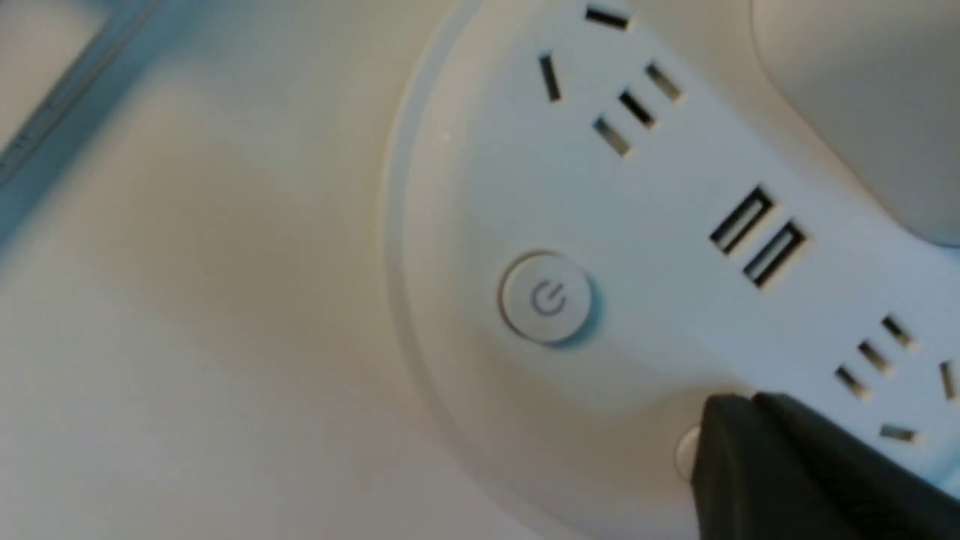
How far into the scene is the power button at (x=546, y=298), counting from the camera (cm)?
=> 11 centimeters.
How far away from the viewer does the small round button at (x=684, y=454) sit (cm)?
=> 12 centimeters.
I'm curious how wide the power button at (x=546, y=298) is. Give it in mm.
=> 15 millimeters.
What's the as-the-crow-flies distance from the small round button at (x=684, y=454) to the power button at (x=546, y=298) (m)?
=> 0.04 meters.
